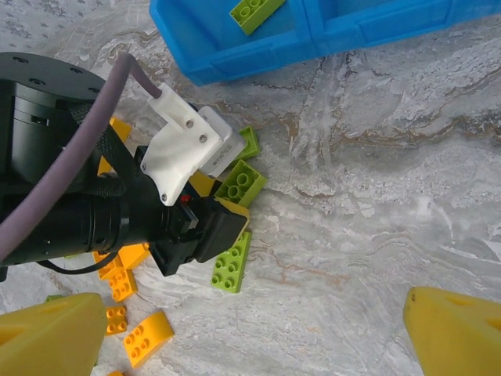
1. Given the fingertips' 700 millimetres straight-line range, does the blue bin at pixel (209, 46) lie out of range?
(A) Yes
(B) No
B
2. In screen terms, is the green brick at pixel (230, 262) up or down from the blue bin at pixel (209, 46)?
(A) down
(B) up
A
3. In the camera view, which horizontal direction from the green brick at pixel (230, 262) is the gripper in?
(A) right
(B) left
A
